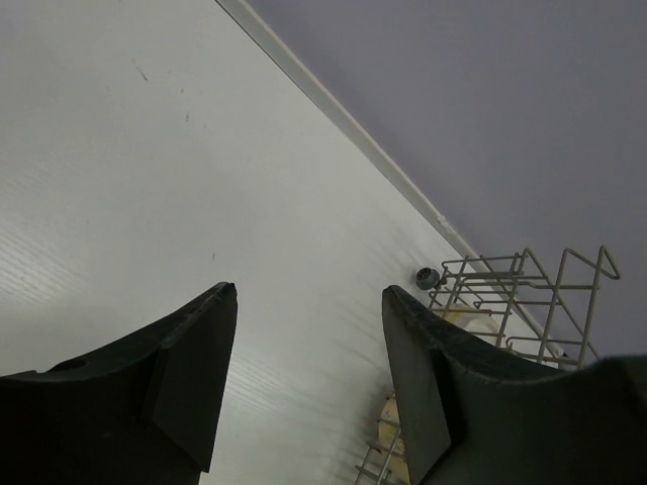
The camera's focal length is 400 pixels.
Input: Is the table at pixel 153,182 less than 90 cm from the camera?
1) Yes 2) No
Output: 1) Yes
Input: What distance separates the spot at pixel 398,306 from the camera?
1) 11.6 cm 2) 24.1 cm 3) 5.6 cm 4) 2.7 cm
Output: 1) 11.6 cm
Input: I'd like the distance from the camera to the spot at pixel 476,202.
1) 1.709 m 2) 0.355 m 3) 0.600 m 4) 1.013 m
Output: 3) 0.600 m
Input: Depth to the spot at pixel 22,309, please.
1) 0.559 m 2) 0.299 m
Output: 2) 0.299 m
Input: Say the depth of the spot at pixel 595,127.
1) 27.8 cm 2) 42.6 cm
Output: 2) 42.6 cm
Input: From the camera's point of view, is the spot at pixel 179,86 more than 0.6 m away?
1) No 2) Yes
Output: 1) No
